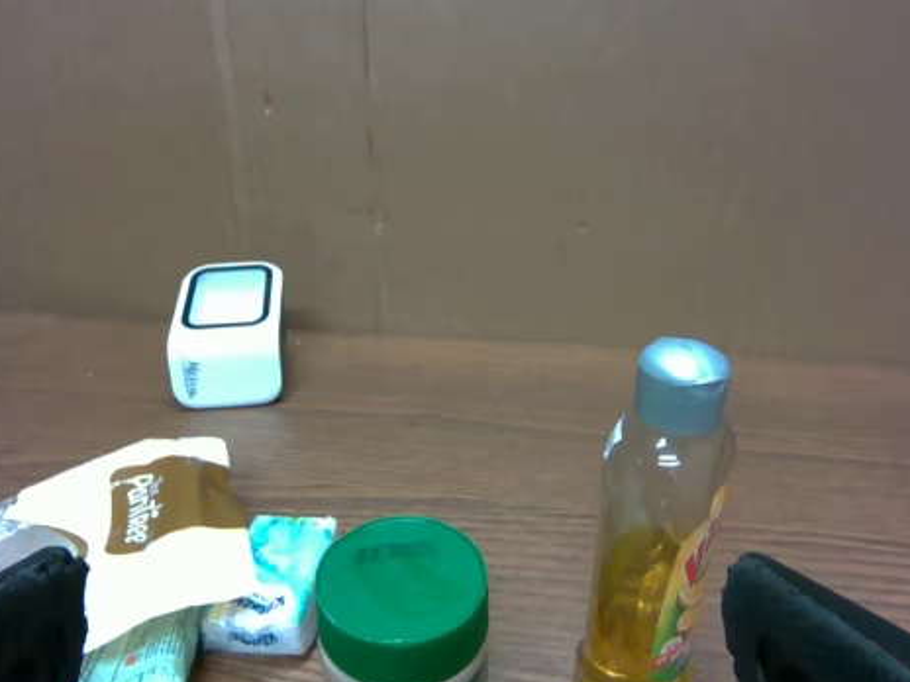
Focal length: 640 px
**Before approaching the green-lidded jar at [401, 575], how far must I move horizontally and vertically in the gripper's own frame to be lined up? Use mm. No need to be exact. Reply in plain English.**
The sideways and vertical offset from the gripper's axis to the green-lidded jar at [401, 575] is 8 millimetres left and 101 millimetres down.

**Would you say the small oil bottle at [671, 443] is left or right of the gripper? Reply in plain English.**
Relative to the gripper, the small oil bottle at [671, 443] is on the right.

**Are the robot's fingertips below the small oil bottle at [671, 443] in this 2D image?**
Yes.

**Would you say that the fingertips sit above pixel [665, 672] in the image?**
Yes.

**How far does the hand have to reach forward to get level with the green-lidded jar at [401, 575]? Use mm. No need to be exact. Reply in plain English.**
The approach depth from the fingertips to the green-lidded jar at [401, 575] is about 106 millimetres.

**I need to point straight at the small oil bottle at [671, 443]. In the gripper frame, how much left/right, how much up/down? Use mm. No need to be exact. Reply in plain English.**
The alignment correction needed for the small oil bottle at [671, 443] in the tool frame is 87 millimetres right and 51 millimetres down.

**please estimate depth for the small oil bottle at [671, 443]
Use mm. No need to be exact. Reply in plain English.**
The camera sees the small oil bottle at [671, 443] at a depth of 221 millimetres.

